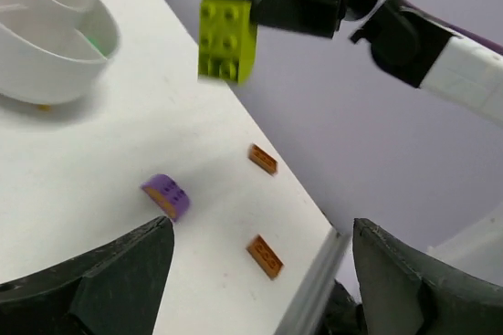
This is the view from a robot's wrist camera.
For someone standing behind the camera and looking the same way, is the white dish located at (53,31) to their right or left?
left
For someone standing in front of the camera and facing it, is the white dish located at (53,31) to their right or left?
right
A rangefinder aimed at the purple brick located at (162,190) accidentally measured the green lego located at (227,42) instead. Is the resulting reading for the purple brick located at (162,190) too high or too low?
too low
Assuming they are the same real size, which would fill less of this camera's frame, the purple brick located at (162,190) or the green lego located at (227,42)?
the purple brick
